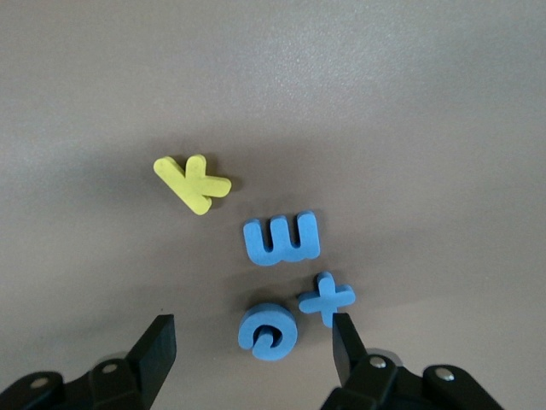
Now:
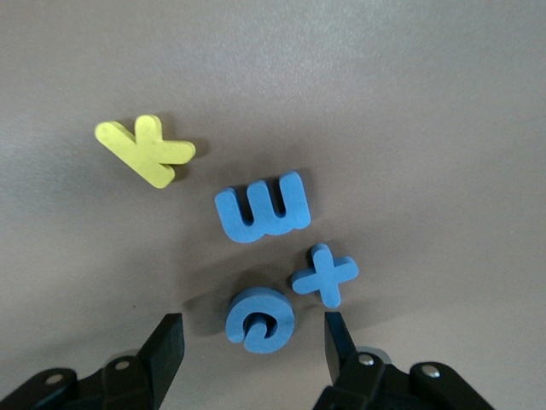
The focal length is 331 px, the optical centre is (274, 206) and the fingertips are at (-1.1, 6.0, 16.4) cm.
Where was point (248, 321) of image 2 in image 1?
[258, 331]
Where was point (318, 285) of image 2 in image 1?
[320, 307]
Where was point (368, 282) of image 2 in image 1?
[364, 307]
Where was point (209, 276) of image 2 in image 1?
[229, 290]
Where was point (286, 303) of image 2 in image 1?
[291, 319]
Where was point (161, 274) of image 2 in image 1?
[189, 284]
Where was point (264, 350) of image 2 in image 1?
[269, 358]
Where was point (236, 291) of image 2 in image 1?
[250, 305]
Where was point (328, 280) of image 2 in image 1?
[329, 304]
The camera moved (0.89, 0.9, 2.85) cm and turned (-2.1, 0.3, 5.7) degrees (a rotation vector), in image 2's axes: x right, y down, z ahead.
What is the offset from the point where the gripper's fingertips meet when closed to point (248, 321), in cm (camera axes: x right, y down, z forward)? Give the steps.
Same point in image 1: (258, 331)
Lens distortion: small
With the camera's turn undone = (258, 331) rotated by (2.1, -0.3, -5.7) degrees = (268, 318)
Disparity in x = 268 - 248 = 20 px
Pixels from centre = 268 - 274 = -6 px
Depth = (focal length * move right - pixels from centre * move ahead) / disparity = (331 * 0.89 - (-6) * 2.85) / 20 = (294.59 - (-17.1)) / 20 = 311.69 / 20 = 15.6 cm
Right of the camera = (x - centre x) * depth / focal length = (248 - 274) * 15.6 / 331 = -1.2 cm
Down from the camera = (y - centre y) * depth / focal length = (321 - 206) * 15.6 / 331 = 5.4 cm
Offset = (right, down, depth) - fingertips = (-1.2, 5.4, 15.6) - (-1.1, 6.0, 16.4) = (-0.1, -0.6, -0.8) cm
Would closing now pinch that exact spot? yes
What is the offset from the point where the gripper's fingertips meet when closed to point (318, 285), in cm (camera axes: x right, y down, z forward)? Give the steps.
Same point in image 1: (320, 307)
Lens distortion: small
With the camera's turn undone = (320, 307) rotated by (2.1, -0.3, -5.7) degrees = (327, 289)
Disparity in x = 327 - 318 = 9 px, too small to triangulate
Depth ~ 14.6 cm
Right of the camera = (x - centre x) * depth / focal length = (318 - 274) * 14.6 / 331 = 1.9 cm
Down from the camera = (y - centre y) * depth / focal length = (285 - 206) * 14.6 / 331 = 3.5 cm
Offset = (right, down, depth) - fingertips = (1.9, 3.5, 14.6) - (-1.1, 6.0, 16.4) = (3.0, -2.5, -1.8) cm
Would closing now pinch that exact spot? no
